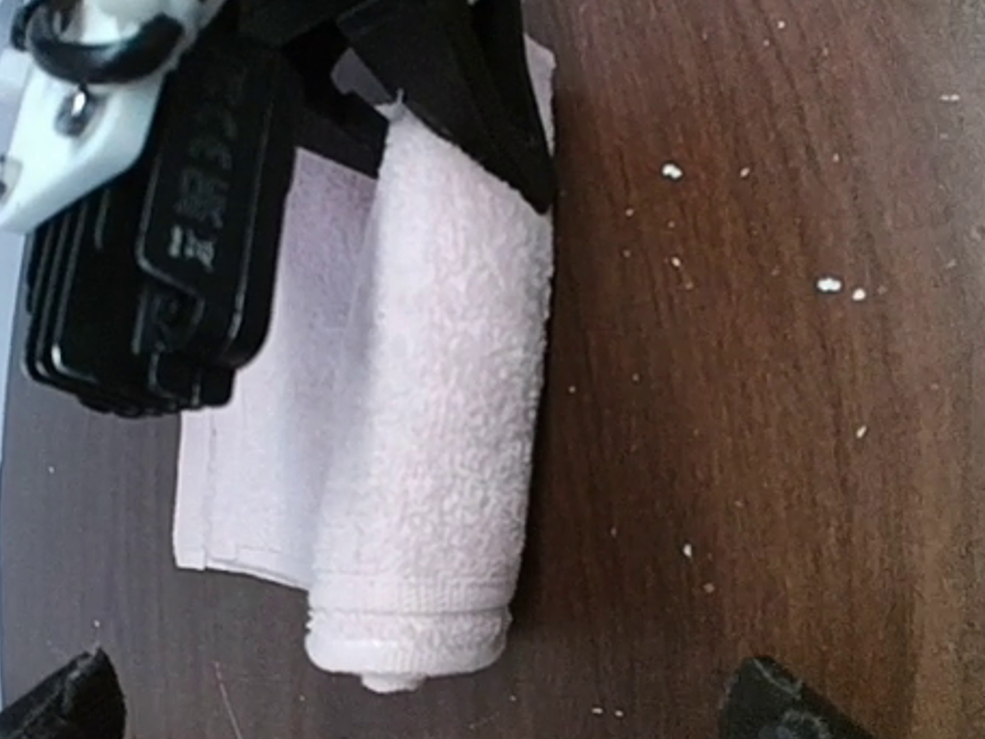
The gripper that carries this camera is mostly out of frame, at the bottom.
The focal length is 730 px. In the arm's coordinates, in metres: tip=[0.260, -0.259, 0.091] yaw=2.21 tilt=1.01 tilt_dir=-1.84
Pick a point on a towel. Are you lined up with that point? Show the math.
Towel: at (359, 478)
Spot straight below the gripper: (668, 646)
Offset right in the picture ≈ -0.032 m
Offset up in the picture ≈ 0.037 m
Picture right, in the arm's axes = (cos(yaw), sin(yaw)) = (cos(2.21), sin(2.21)) = (-0.597, 0.803)
Picture up, in the arm's axes = (-sin(yaw), cos(yaw)) = (-0.803, -0.597)
Move = offset right × picture right + offset up × picture up = -0.032 × (-0.597, 0.803) + 0.037 × (-0.803, -0.597) = (-0.011, -0.048) m
New position = tip + move = (0.260, -0.259) + (-0.011, -0.048) = (0.249, -0.307) m
Length of the move = √((-0.011)² + (-0.048)²) = 0.049 m
Lined up (within 0.02 m)? 0.049 ≥ 0.02, so no
